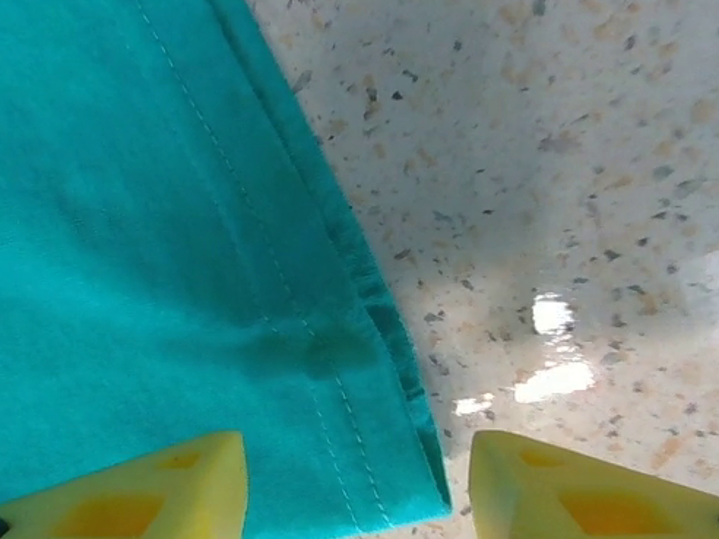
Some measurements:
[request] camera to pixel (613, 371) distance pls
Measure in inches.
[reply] 4.4 in
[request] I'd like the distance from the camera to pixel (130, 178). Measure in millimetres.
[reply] 104 mm
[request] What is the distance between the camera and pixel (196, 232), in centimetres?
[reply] 10.7 cm
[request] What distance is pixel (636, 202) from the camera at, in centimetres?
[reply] 10.1 cm
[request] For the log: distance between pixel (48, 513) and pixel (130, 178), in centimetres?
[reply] 5.9 cm
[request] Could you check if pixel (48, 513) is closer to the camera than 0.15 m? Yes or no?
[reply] yes
